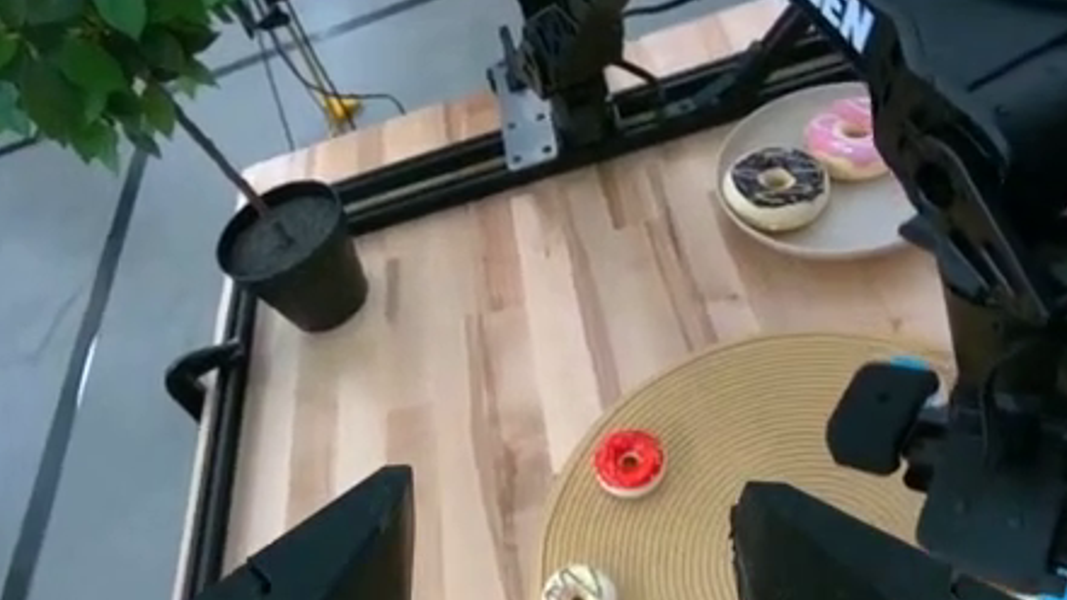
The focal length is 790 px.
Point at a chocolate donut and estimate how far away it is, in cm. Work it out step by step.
Pixel: (780, 182)
Opposite edges: (724, 189), (828, 189)
Size in pixels = 828 - 724 = 104 px
Real size ~ 8.0 cm
Depth = focal length * real size / size in pixels = 790 * 8.0 / 104 = 60.8 cm
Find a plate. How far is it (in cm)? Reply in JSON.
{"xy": [850, 235], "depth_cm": 61.1}
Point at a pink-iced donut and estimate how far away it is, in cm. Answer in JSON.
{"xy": [838, 131], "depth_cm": 64.5}
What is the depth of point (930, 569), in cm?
7.6
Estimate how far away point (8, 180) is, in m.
3.026
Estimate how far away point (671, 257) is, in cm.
66.6
